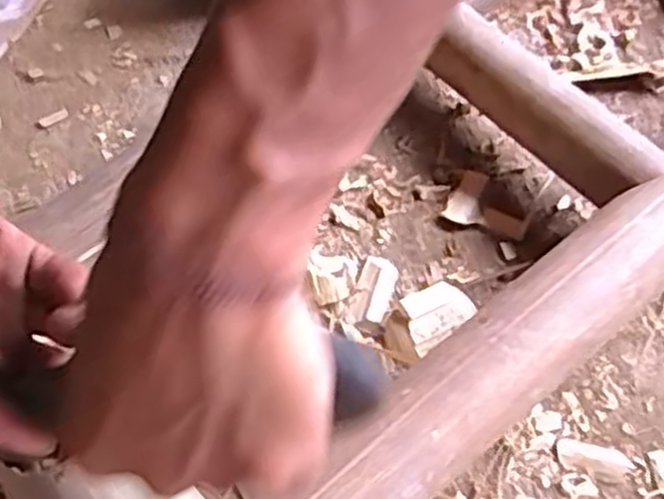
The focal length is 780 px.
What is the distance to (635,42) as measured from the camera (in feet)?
2.034

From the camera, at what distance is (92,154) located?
0.564 metres

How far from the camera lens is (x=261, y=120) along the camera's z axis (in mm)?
206

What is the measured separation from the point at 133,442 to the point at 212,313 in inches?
2.10

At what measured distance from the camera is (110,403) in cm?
23.0

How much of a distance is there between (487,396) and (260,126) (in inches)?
8.94

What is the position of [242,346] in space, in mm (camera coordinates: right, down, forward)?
(-26, 29, 223)

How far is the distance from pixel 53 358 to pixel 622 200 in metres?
0.318

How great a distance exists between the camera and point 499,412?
1.265ft

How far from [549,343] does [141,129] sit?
331mm

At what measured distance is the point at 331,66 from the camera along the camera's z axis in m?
0.208

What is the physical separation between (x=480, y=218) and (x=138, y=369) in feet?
1.137

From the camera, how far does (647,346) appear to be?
1.589 feet

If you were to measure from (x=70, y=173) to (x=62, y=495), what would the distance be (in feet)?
0.894

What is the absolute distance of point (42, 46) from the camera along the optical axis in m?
0.622

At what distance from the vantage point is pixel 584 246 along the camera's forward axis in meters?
0.433

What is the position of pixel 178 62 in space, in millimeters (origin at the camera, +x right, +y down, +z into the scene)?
(-117, -136, 616)

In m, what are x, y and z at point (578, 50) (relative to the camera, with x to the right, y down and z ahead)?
(0.179, -0.139, 0.611)
